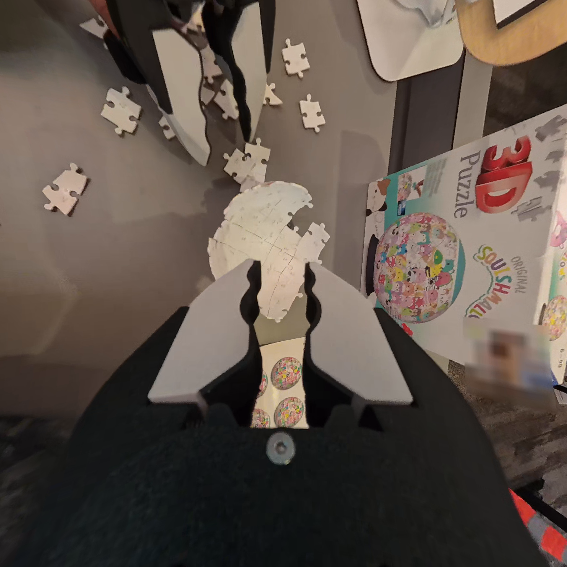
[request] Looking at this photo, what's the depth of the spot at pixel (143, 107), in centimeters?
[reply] 22.9 centimeters
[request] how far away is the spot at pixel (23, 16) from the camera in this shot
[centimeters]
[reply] 19.3 centimeters
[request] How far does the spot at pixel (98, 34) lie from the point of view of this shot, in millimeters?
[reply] 209 millimeters
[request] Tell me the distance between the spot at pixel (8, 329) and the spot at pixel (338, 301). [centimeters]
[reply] 29.9 centimeters
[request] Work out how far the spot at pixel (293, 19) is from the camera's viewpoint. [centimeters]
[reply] 26.5 centimeters
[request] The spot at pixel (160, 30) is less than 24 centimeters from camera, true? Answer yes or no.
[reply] yes
